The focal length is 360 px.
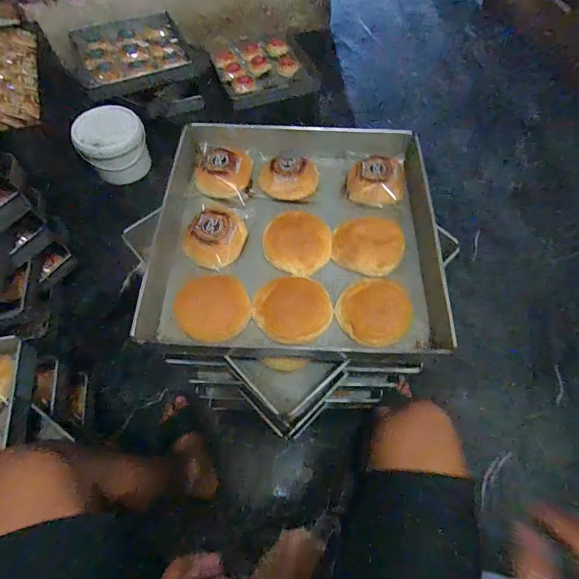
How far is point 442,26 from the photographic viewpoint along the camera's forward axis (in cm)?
188.7

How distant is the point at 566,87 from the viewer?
1.71 metres

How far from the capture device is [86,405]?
0.81 metres

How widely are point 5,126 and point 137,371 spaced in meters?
1.04

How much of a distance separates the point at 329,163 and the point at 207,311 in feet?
1.21

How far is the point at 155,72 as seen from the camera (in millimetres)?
1434

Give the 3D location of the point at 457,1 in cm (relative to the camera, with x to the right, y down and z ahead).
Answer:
(88.5, -151.5, 188.9)

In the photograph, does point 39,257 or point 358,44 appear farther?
point 358,44

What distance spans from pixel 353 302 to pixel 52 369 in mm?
620

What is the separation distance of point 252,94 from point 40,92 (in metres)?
0.82

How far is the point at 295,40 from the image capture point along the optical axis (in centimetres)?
171.5

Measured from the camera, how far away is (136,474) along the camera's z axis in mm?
867

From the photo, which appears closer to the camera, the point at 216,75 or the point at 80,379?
the point at 80,379

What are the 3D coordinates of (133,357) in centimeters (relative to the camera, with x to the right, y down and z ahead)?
(-39.1, 16.9, 89.6)

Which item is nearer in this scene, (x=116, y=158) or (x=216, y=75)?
(x=116, y=158)

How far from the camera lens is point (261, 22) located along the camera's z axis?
1683mm

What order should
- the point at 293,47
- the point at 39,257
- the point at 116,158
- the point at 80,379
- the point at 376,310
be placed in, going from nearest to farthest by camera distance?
the point at 376,310
the point at 80,379
the point at 39,257
the point at 116,158
the point at 293,47

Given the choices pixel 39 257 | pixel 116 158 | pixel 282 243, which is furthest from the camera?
pixel 116 158

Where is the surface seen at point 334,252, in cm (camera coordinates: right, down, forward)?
(7.1, -6.0, 57.3)

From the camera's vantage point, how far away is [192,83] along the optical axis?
1529 millimetres

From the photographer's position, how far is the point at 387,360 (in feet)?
1.81

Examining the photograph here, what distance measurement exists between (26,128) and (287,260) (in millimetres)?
1332

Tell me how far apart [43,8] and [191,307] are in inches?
62.66
